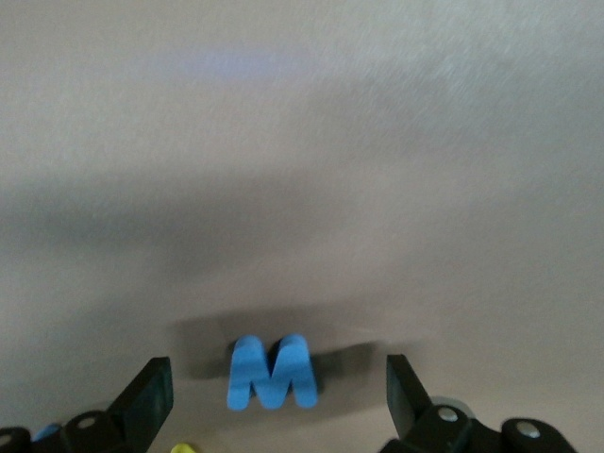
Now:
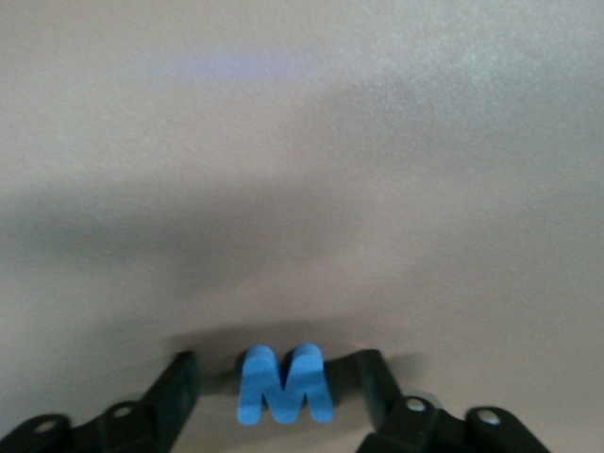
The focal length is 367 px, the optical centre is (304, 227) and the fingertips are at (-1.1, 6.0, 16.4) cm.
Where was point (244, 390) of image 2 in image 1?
[233, 378]
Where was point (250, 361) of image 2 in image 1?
[239, 350]
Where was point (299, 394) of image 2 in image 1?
[285, 381]
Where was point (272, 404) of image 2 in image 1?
[259, 391]
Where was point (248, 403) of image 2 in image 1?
[237, 389]
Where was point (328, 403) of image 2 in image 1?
[313, 389]
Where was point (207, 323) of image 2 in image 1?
[197, 312]
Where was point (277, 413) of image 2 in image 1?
[265, 399]
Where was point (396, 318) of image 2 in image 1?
[387, 306]
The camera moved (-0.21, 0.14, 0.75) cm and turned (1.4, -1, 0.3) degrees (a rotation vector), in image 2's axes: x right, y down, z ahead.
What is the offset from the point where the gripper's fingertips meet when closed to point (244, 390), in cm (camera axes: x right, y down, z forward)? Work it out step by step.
Match in image 1: (233, 378)
Lens distortion: small
Without the rotation = (233, 378) rotated by (-1.4, 1, -0.3) degrees = (240, 388)
Disparity in x = 240 − 244 = -4 px, too small to triangulate
Depth by eye ≈ 14.4 cm
Right of the camera = (x − centre x) × depth ÷ focal length = (244 − 304) × 14.4 ÷ 367 = -2.4 cm
Down from the camera = (y − centre y) × depth ÷ focal length = (390 − 227) × 14.4 ÷ 367 = 6.4 cm
Offset = (right, down, depth) − fingertips = (-2.4, 6.4, 14.4) − (-1.1, 6.0, 16.4) = (-1.3, 0.4, -2.0) cm
Between the fingers? yes
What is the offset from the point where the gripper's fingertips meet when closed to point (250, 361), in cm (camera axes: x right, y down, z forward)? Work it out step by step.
Match in image 1: (239, 350)
Lens distortion: small
Without the rotation = (239, 350) rotated by (-1.4, 1, -0.3) degrees = (246, 360)
Disparity in x = 246 − 250 = -4 px, too small to triangulate
Depth by eye ≈ 14.2 cm
Right of the camera = (x − centre x) × depth ÷ focal length = (250 − 304) × 14.2 ÷ 367 = -2.1 cm
Down from the camera = (y − centre y) × depth ÷ focal length = (361 − 227) × 14.2 ÷ 367 = 5.2 cm
Offset = (right, down, depth) − fingertips = (-2.1, 5.2, 14.2) − (-1.1, 6.0, 16.4) = (-1.0, -0.8, -2.2) cm
Between the fingers? maybe
